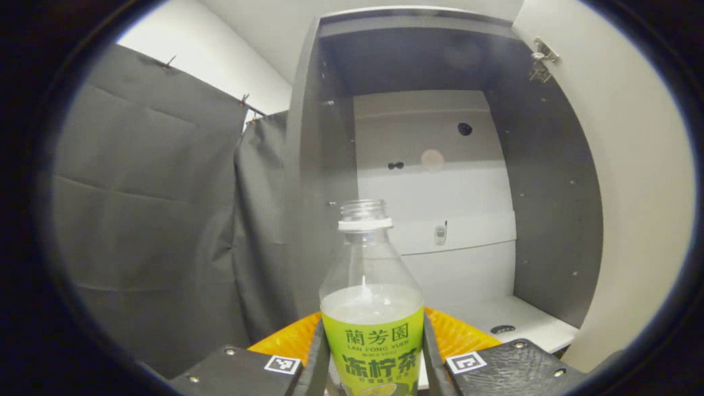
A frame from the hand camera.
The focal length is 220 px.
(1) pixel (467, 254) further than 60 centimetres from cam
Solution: No
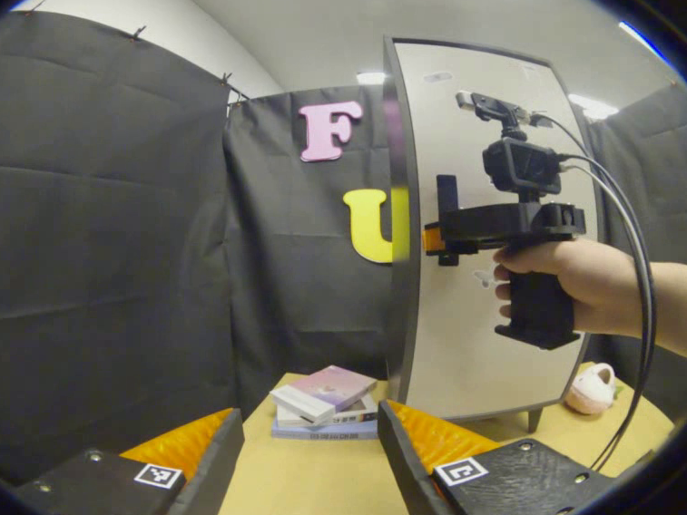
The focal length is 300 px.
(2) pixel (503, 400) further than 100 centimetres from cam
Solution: No
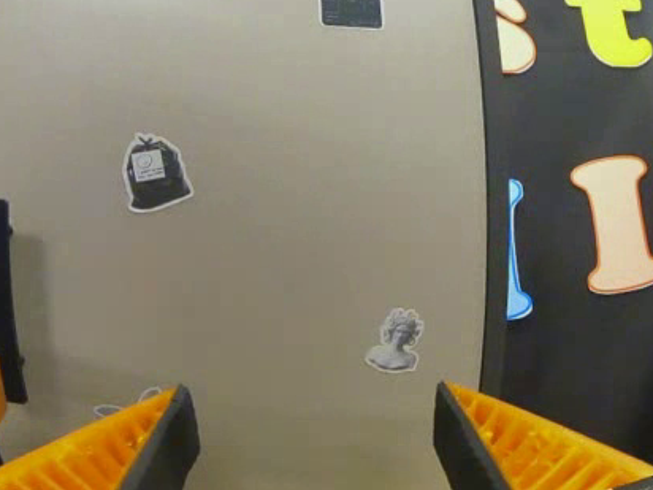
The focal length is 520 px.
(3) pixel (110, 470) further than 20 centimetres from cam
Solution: No
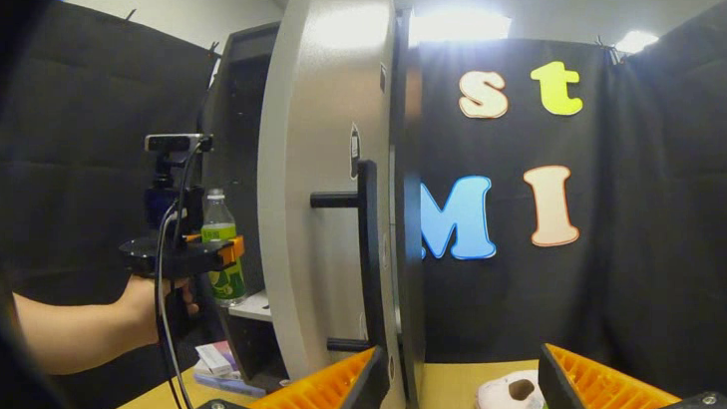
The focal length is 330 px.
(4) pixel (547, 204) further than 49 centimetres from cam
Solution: Yes
